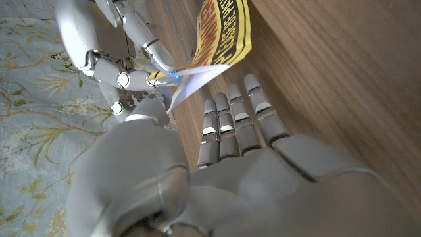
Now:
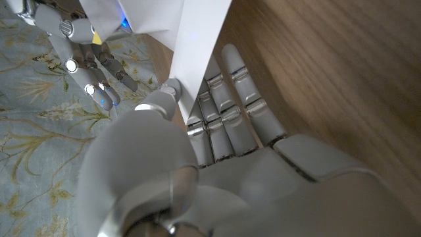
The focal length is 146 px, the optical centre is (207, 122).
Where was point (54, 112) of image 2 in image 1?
[69, 106]
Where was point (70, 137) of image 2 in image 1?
[84, 130]
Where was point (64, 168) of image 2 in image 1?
[79, 158]
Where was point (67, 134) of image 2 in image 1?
[82, 127]
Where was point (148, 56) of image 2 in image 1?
hidden
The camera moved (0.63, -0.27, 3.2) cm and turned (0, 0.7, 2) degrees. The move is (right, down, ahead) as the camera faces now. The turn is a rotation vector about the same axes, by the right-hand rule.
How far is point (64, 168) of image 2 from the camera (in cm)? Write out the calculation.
Same point in image 1: (79, 158)
Lens distortion: small
With the camera's turn undone = (79, 158) rotated by (0, -0.7, -2) degrees = (77, 163)
Parallax in x = 77 - 64 = 13 px
Pixels from centre = 77 - 207 = -130 px
Depth = (focal length · move right - pixels from centre · move ahead) / parallax = (146 · 0.63 - (-130) · 3.2) / 13 = (91.98 - (-416)) / 13 = 507.98 / 13 = 39.1 cm
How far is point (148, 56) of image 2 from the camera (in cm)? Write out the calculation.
Same point in image 1: hidden, so can't triangulate
Depth by eye ≈ 70.7 cm
